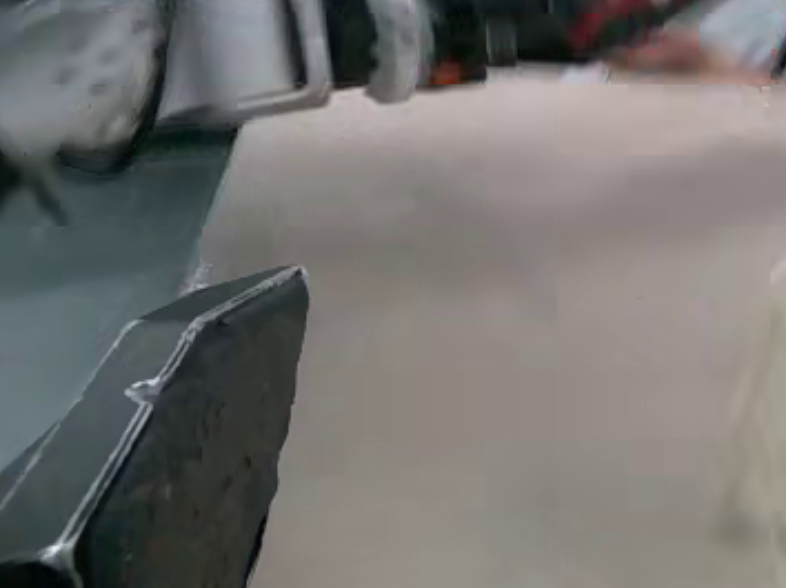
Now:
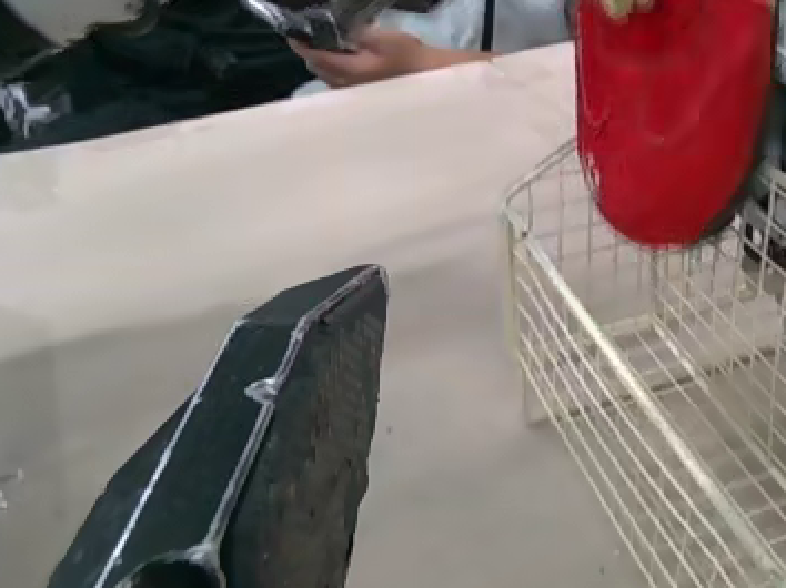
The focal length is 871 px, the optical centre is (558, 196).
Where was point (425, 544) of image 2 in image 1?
out of view
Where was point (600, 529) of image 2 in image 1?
out of view
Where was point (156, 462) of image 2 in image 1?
on the gripper
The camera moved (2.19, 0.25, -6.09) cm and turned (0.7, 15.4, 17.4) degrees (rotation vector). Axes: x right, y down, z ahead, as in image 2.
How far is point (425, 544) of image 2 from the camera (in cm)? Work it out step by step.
In image 1: out of view, so can't triangulate
Depth by eye ≈ 30.5 cm
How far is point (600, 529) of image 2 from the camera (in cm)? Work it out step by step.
In image 1: out of view, so can't triangulate
Depth by eye ≈ 30.9 cm
